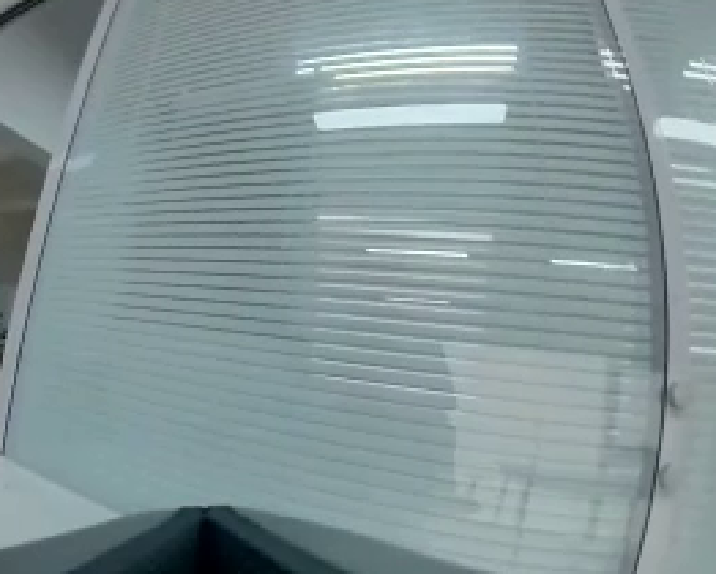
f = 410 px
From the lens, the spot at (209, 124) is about 721 millimeters away.
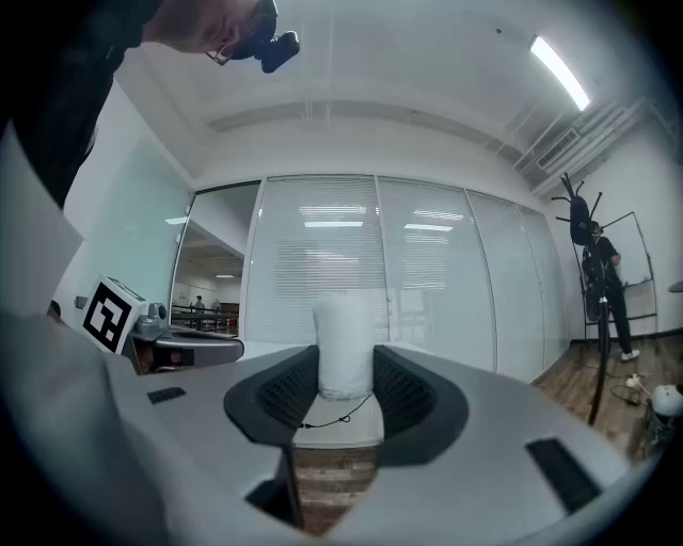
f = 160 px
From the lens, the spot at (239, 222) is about 2578 millimeters away.
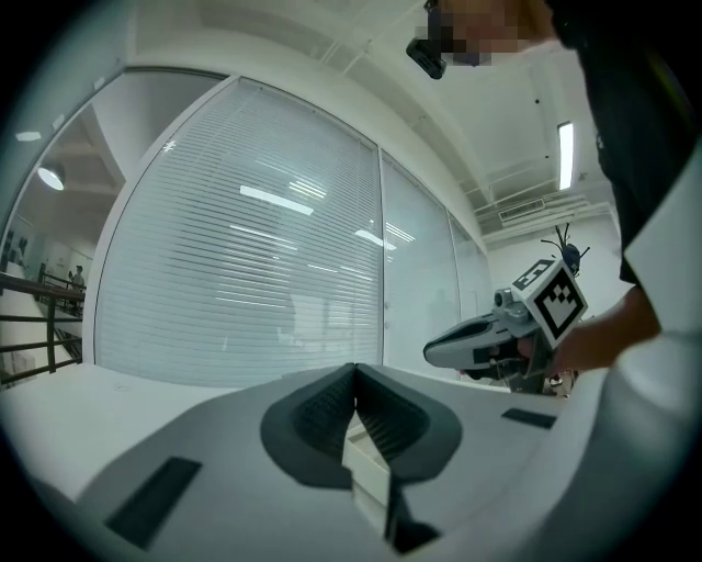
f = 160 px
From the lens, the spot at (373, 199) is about 909 millimeters away.
